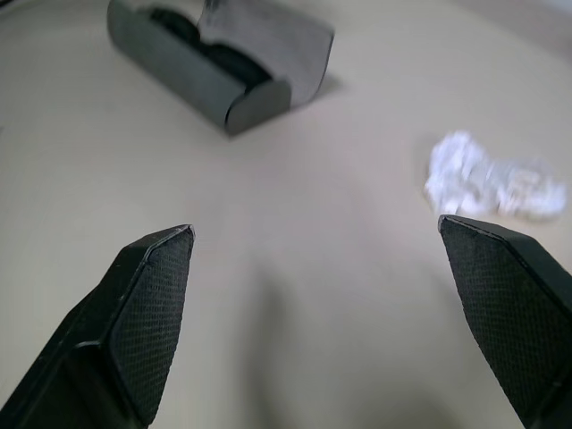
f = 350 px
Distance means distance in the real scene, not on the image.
The estimated distance from pixel [268, 409] to pixel [179, 68] is 21.4 centimeters.
The estimated distance from pixel [117, 57] to pixel [526, 284] is 31.4 centimeters.
The estimated distance from pixel [108, 51] to pixel [168, 63] is 8.3 centimeters.
Measured from the camera, pixel [227, 29] is 30.7 centimeters away.
Of pixel [117, 57] and pixel [168, 63], the camera is farther from pixel [117, 57].
From the camera's viewpoint, the closer of pixel [268, 409] and pixel [179, 68] is pixel [268, 409].
When pixel [526, 284] and pixel [108, 51] are compared by distance to the camera, the closer is pixel [526, 284].
